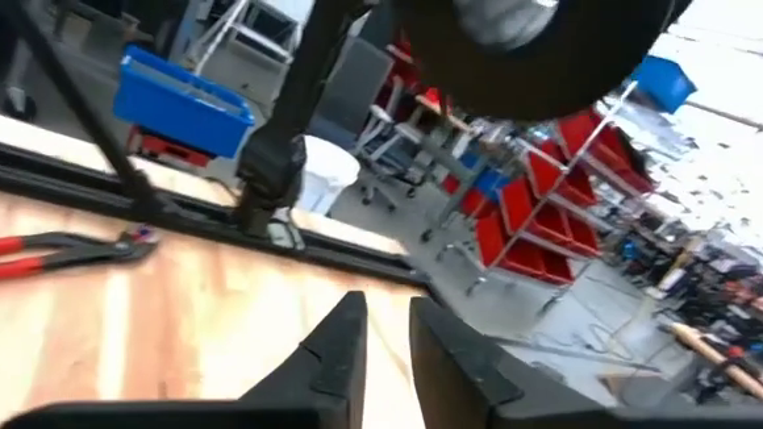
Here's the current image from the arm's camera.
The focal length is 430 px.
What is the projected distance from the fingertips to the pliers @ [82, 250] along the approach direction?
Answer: 11.7 inches.
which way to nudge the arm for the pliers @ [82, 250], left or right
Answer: Left.
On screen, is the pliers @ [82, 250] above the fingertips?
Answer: Yes.
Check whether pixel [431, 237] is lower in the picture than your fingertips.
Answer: No.
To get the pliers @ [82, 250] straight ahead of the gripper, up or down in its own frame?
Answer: Down.
